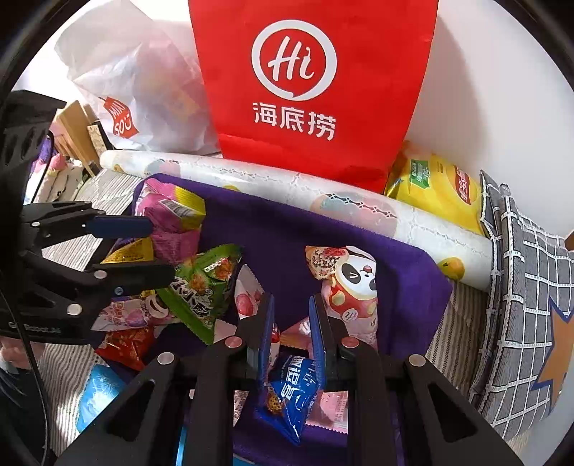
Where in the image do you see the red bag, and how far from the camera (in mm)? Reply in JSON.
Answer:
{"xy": [309, 78], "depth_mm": 154}

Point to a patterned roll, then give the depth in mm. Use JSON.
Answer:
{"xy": [323, 200], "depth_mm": 201}

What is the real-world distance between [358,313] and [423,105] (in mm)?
266

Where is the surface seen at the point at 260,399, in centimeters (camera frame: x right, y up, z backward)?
(-2.4, -12.2, -14.1)

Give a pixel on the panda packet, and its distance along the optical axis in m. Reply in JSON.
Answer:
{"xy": [353, 283], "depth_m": 0.138}

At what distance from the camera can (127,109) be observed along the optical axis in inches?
8.04

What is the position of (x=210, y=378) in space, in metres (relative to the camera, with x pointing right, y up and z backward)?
(-0.026, -0.043, -0.057)

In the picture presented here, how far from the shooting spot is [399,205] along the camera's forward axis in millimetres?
197

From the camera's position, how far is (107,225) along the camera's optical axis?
0.413 ft

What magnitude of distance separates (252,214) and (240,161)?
0.066 m

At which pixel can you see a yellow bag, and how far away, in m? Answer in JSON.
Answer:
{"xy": [438, 186], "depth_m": 0.212}

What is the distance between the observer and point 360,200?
0.651 feet

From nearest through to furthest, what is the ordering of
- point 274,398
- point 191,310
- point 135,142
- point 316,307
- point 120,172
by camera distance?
point 316,307
point 274,398
point 191,310
point 135,142
point 120,172

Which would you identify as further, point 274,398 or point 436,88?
point 436,88

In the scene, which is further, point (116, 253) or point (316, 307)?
point (116, 253)

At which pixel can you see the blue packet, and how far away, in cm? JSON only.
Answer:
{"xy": [291, 394], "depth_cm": 11.9}

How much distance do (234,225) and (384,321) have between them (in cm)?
17.2

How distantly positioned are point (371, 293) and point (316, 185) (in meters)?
0.116

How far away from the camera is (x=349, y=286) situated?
0.138 metres

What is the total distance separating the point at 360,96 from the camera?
148mm

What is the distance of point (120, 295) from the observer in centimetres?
9.0

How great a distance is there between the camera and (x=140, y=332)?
5.66 inches

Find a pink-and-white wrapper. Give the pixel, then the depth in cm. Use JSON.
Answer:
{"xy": [247, 297], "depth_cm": 12.7}
